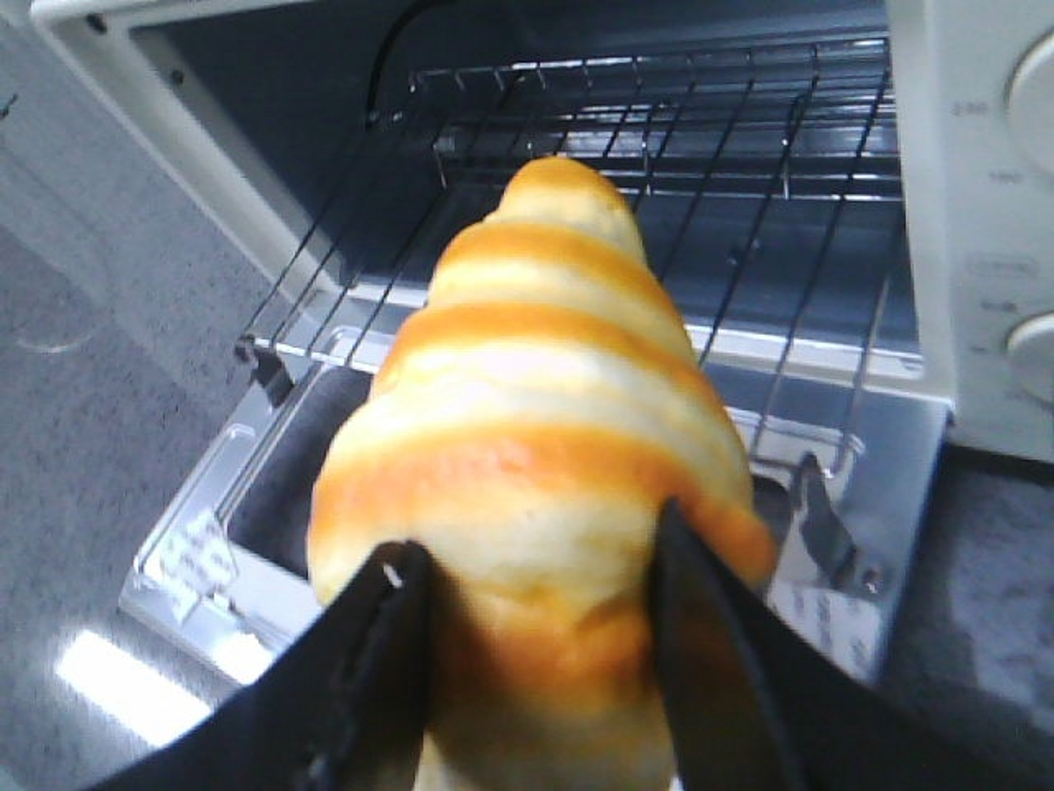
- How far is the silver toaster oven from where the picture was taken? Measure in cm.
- 33cm
